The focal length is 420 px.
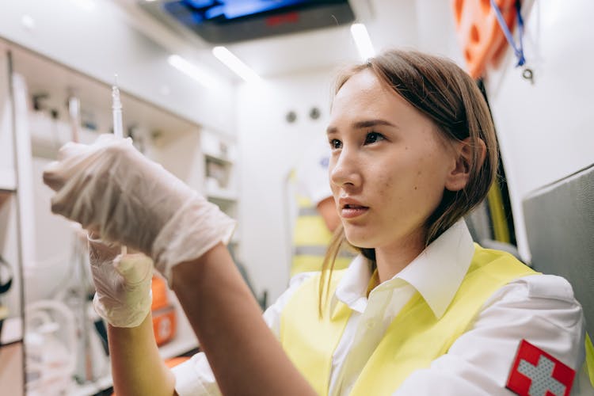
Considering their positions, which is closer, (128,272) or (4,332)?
(128,272)

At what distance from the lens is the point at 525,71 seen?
1.28m

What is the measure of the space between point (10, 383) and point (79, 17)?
184cm

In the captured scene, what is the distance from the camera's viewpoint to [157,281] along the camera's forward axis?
320 centimetres

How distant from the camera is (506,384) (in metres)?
0.61

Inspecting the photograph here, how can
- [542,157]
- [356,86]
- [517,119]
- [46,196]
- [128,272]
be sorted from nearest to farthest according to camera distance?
1. [128,272]
2. [356,86]
3. [542,157]
4. [517,119]
5. [46,196]

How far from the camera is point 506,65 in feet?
5.33

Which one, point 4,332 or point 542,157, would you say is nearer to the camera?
point 542,157

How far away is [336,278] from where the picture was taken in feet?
3.72

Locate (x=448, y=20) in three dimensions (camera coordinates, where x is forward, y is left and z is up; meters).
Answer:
(2.82, -1.02, 1.19)

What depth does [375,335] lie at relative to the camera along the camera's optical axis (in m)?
0.84

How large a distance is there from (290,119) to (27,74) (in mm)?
2307

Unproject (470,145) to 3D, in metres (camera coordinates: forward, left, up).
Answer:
(0.88, -0.36, 0.11)

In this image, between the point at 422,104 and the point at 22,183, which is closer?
the point at 422,104

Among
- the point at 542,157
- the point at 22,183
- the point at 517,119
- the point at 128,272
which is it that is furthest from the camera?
the point at 22,183

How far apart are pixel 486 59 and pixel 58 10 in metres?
2.12

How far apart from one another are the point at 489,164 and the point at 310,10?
5.72ft

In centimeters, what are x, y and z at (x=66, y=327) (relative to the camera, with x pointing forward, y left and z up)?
(247, 135, -76)

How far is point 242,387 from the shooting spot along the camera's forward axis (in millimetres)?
486

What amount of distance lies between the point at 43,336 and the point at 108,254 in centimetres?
189

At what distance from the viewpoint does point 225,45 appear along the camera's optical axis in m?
2.65

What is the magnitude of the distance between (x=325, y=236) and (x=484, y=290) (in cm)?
146

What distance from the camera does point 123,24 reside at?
104 inches
